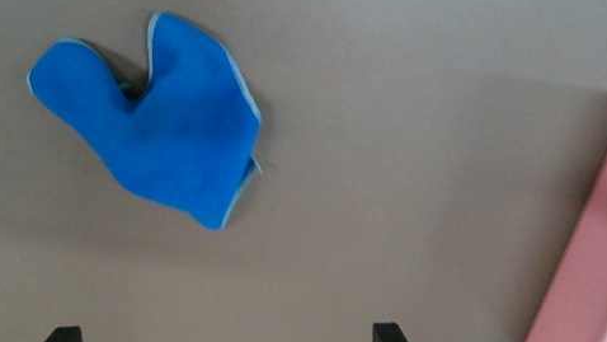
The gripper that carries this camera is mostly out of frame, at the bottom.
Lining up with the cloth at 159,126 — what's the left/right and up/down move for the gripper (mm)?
78 to the left; 51 up
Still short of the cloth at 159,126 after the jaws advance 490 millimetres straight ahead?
no
